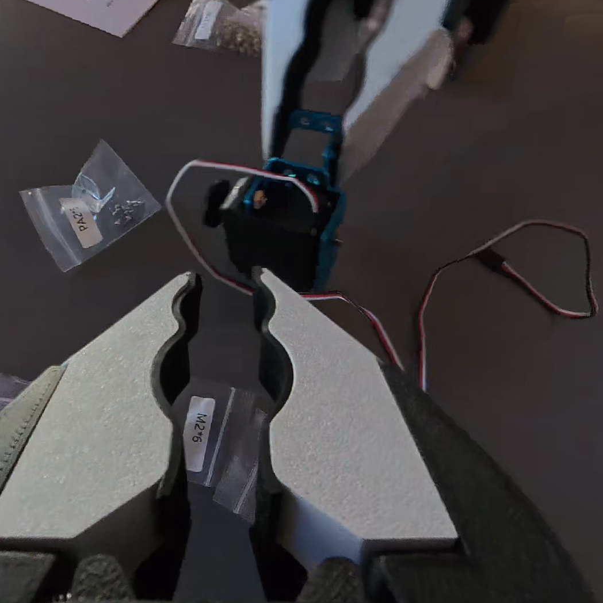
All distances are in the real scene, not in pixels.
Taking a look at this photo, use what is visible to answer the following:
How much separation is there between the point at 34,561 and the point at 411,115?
1.030 ft

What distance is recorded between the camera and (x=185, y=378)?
109mm

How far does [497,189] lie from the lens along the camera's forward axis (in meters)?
0.295

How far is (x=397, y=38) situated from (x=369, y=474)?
161 mm

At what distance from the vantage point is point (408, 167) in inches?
11.28

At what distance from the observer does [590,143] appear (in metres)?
0.336

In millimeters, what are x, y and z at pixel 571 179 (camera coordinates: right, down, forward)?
(157, -72, 314)

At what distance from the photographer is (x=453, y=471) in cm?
7.7

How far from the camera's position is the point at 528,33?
1.277ft

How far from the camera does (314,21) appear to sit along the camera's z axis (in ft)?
0.651

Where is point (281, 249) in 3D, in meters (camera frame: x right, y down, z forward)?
(-0.010, -0.020, 0.184)

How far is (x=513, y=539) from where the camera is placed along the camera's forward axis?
2.67 inches

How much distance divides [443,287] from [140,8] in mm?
265

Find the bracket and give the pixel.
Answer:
(310, 129)

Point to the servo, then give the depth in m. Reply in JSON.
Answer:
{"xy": [269, 237], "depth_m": 0.181}
